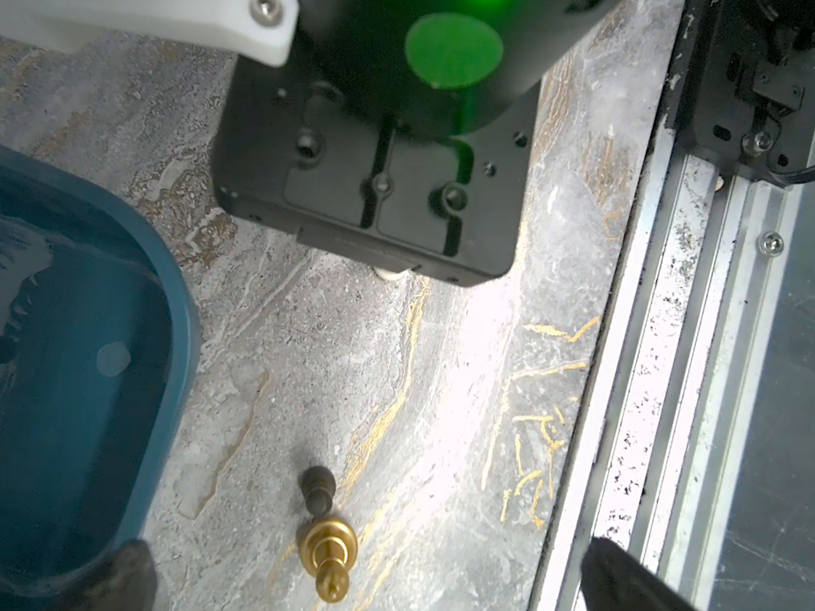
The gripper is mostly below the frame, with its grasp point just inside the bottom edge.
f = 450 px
Is the target, the golden pawn at pixel (326, 544), left or right of where the fingers are?
=> Left
Determine the axial distance between the fingertips and the golden pawn at pixel (326, 544). A rough figure will do.
=> 7 centimetres
